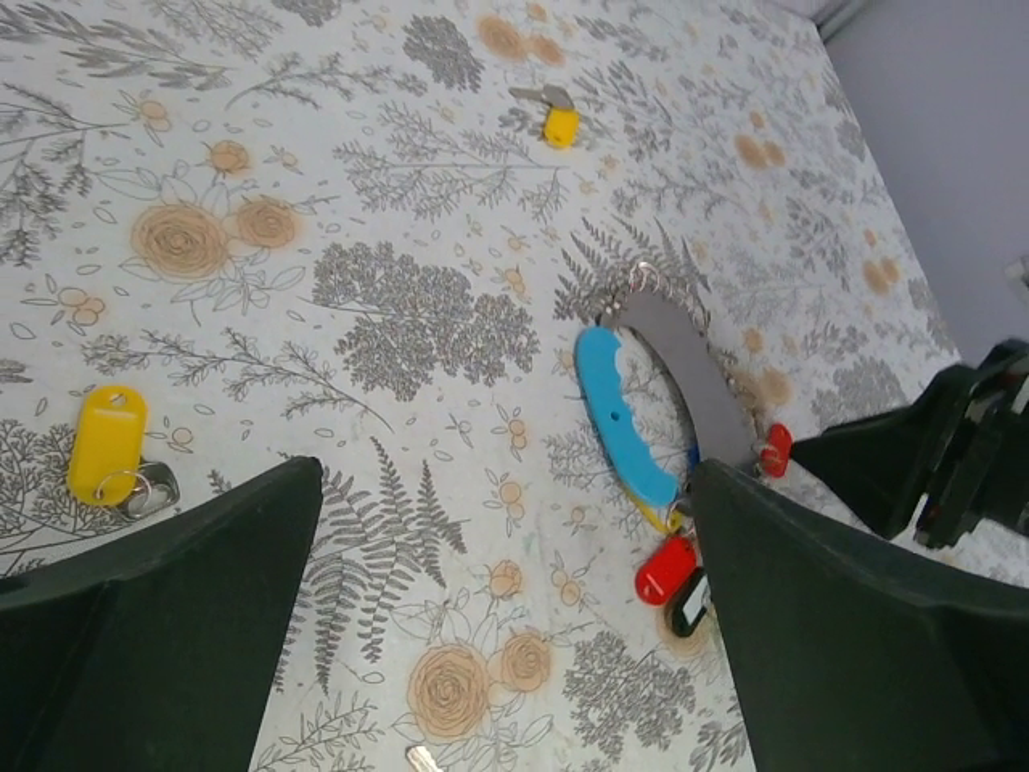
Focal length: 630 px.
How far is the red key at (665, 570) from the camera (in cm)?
36.2
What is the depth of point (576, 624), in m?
0.318
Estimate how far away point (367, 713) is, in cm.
25.5
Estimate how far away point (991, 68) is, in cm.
66.8
